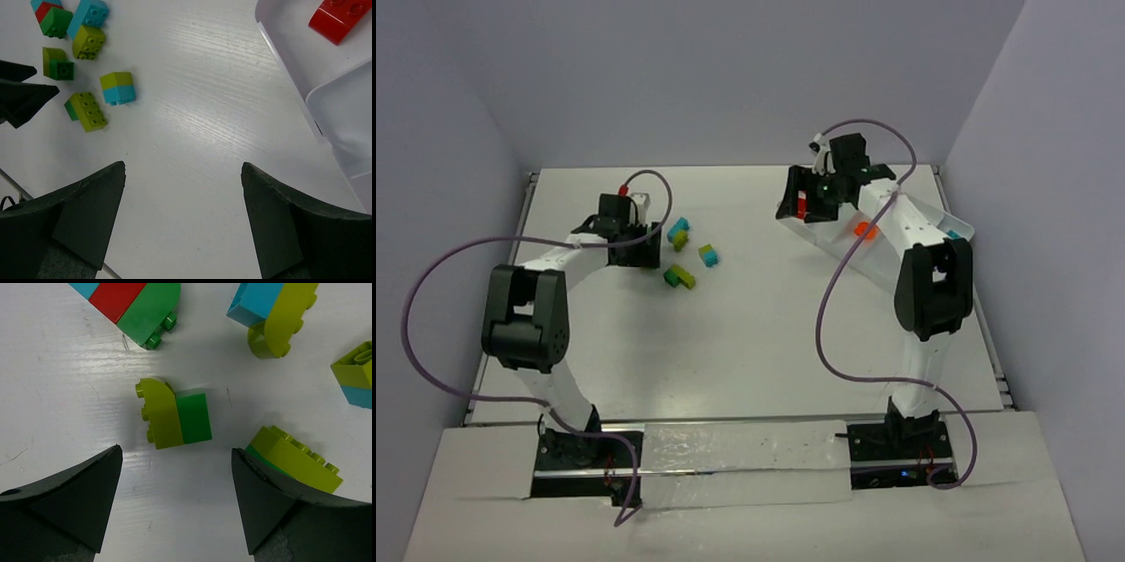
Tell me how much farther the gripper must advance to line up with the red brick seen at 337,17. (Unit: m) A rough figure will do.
0.11 metres.
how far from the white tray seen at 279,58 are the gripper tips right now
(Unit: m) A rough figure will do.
0.12 metres.
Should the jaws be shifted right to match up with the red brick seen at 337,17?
Yes.
